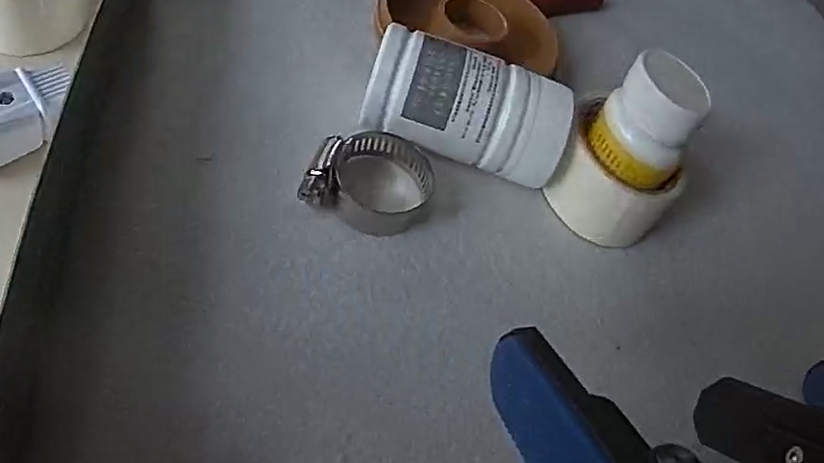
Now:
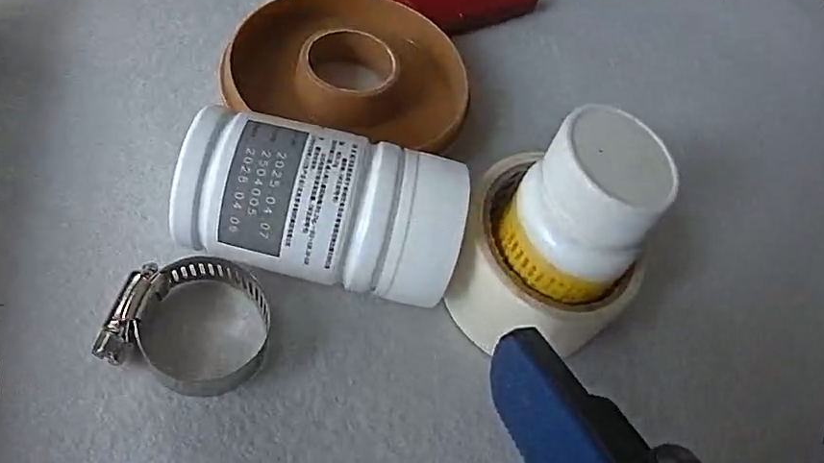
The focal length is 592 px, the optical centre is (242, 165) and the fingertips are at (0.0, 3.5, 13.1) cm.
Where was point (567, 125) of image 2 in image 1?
[640, 57]
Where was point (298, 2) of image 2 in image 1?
out of view
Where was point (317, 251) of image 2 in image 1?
[471, 131]
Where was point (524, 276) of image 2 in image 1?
[607, 164]
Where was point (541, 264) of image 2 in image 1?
[621, 153]
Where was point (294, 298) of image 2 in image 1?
[442, 171]
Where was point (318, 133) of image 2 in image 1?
[472, 50]
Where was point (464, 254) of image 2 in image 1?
[566, 148]
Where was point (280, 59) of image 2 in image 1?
[423, 8]
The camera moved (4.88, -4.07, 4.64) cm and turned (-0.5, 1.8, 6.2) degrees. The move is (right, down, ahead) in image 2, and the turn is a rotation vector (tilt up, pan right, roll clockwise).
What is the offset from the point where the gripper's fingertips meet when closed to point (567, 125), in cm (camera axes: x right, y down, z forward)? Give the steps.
Same point in image 1: (640, 57)
Lens distortion: too large to triangulate
Depth ≈ 11.2 cm
Right of the camera ≈ 6.9 cm
Down from the camera ≈ -0.9 cm
Offset = (right, down, depth) - fingertips = (6.9, -0.9, 11.2) - (0.0, 3.5, 13.1) = (6.9, -4.4, -1.9) cm
Would closing now pinch that exact spot? no
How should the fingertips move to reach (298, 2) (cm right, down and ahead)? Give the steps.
Same point in image 1: out of view, so can't triangulate
Depth ≈ 21.0 cm
Right of the camera ≈ 2.0 cm
Down from the camera ≈ -6.0 cm
Offset = (right, down, depth) - fingertips = (2.0, -6.0, 21.0) - (0.0, 3.5, 13.1) = (2.0, -9.5, 7.9) cm
Would closing now pinch that exact spot? no
